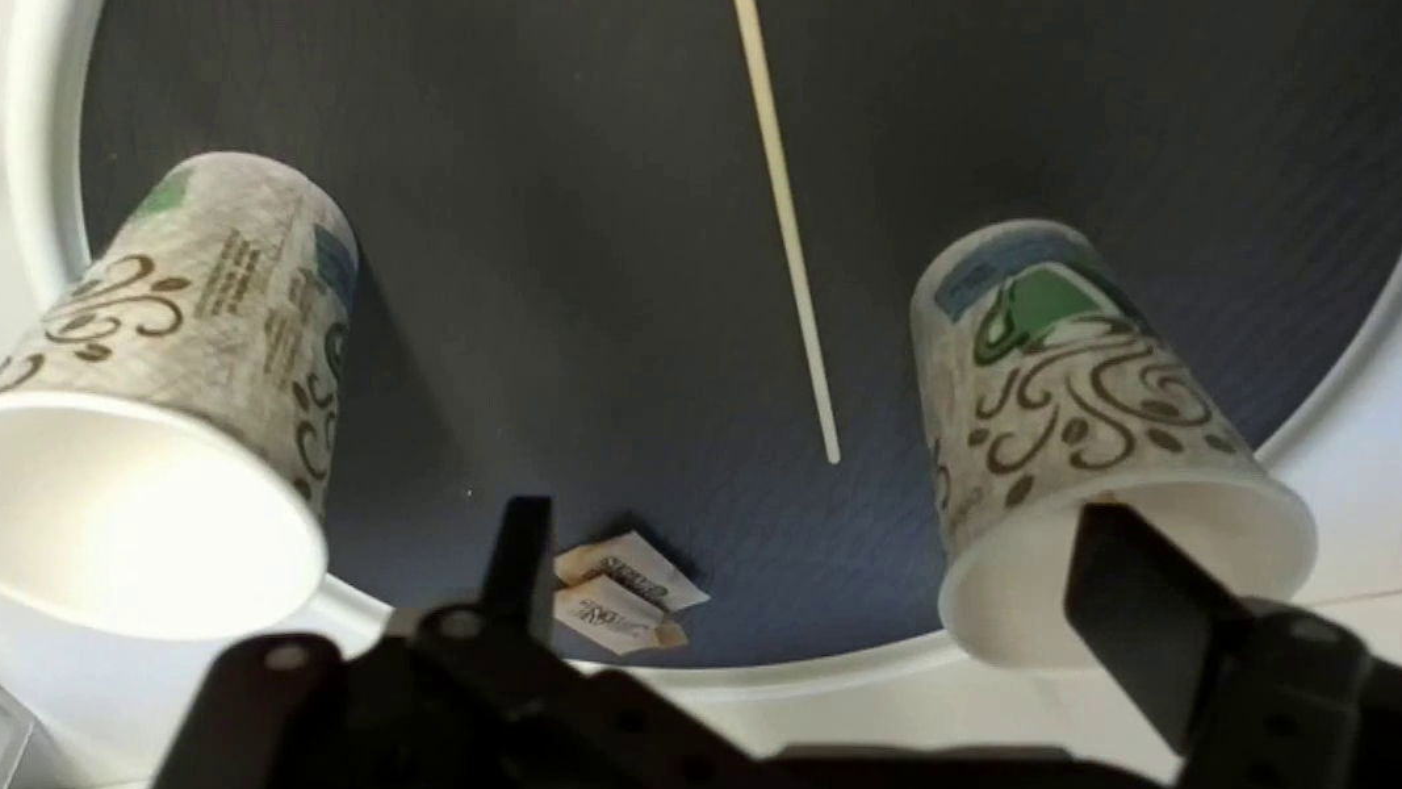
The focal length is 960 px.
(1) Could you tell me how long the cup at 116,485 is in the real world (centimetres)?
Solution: Around 12.5 centimetres.
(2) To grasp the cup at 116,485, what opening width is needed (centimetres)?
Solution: Around 8.5 centimetres.
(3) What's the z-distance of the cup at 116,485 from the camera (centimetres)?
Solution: Around 23.3 centimetres.
